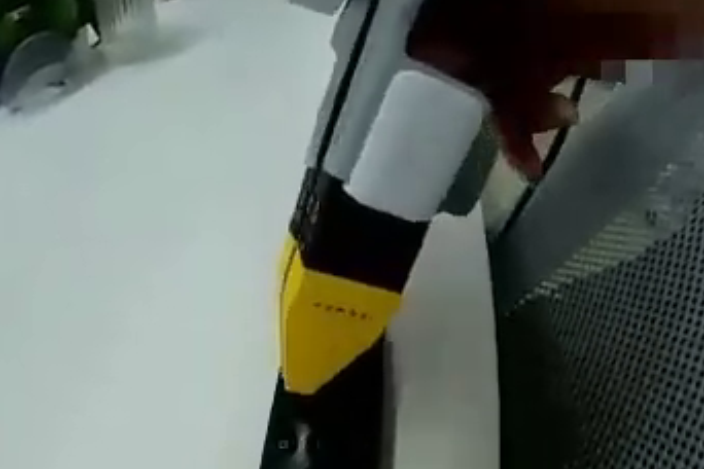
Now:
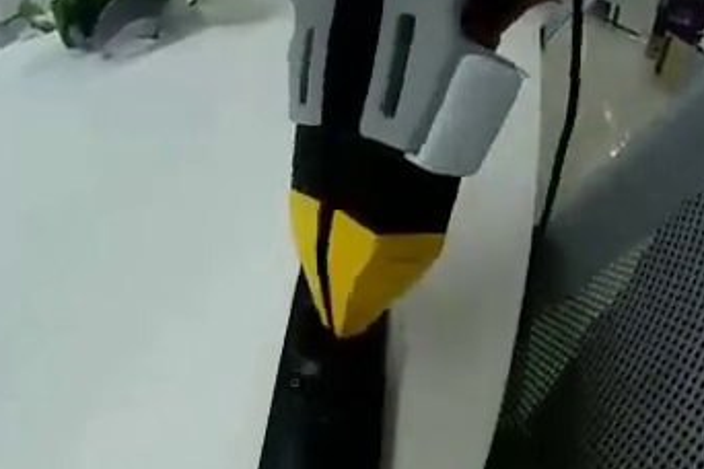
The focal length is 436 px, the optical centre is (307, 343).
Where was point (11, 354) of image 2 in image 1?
out of view
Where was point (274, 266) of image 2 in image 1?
[237, 308]
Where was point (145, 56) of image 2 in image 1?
[54, 105]
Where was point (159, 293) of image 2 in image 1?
[119, 355]
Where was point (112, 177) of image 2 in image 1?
[42, 236]
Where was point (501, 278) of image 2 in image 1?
[465, 284]
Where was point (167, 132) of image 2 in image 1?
[92, 180]
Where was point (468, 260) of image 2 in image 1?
[429, 271]
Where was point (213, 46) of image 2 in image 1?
[122, 86]
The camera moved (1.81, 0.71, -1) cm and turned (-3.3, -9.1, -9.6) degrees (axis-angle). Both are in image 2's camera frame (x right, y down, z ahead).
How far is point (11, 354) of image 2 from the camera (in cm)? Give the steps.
In image 1: out of view, so can't triangulate
Estimated depth ≈ 17.3 cm
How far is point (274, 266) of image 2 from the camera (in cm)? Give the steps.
In image 1: (237, 308)
Lens distortion: small
Without the rotation = (237, 308) rotated by (3.3, 9.1, 9.6) degrees = (315, 278)
Parallax in x = 315 - 274 = 41 px
Pixels from centre = 315 - 307 = 8 px
Depth = (focal length * move right - pixels from centre * move ahead) / parallax = (436 * 1.81 - 8 * (-1)) / 41 = (789.16 - (-8)) / 41 = 797.16 / 41 = 19.4 cm
